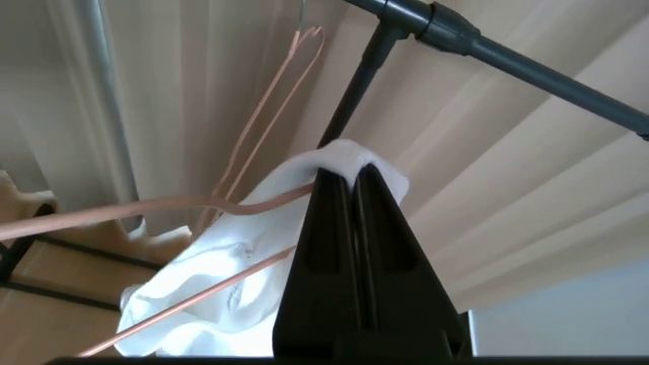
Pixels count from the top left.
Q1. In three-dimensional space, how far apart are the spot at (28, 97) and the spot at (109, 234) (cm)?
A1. They're about 63.7 centimetres apart.

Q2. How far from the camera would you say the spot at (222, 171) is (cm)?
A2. The depth is 91.7 centimetres.

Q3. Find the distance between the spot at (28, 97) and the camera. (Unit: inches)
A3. Around 29.2 inches.

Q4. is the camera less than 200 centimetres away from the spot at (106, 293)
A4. yes

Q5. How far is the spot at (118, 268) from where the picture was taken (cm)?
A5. Looks like 118.0 centimetres.

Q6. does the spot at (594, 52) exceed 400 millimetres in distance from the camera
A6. yes

